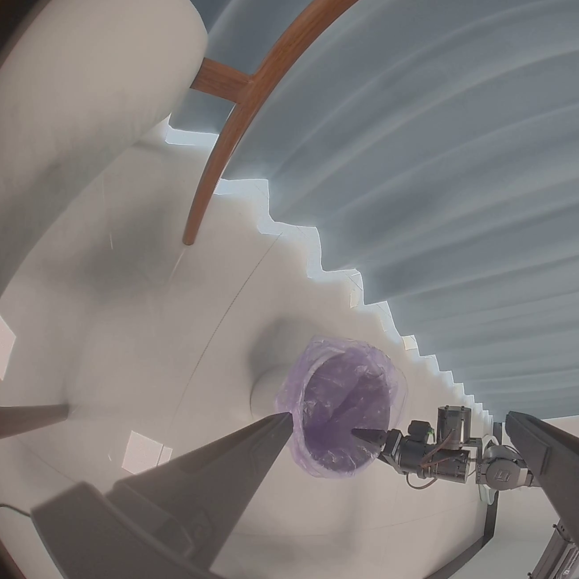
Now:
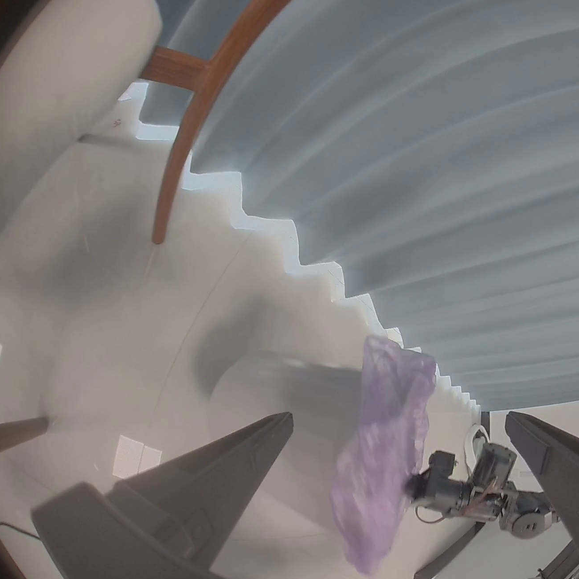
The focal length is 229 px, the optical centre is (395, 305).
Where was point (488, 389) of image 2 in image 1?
[501, 399]
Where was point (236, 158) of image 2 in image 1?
[264, 166]
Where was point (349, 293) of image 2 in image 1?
[368, 300]
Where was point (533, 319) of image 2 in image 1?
[547, 328]
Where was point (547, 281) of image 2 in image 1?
[561, 291]
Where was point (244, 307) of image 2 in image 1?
[268, 309]
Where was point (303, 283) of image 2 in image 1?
[325, 289]
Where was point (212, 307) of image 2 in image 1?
[238, 308]
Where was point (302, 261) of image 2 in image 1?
[324, 267]
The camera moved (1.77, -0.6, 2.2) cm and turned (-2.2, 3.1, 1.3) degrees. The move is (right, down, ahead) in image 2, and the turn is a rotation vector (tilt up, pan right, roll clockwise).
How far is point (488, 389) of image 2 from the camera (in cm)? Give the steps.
Match in image 1: (501, 399)
Lens distortion: too large to triangulate
Depth ≈ 143.8 cm
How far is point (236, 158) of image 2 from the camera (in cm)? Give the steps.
Match in image 1: (264, 166)
Lens distortion: too large to triangulate
Depth ≈ 43.5 cm
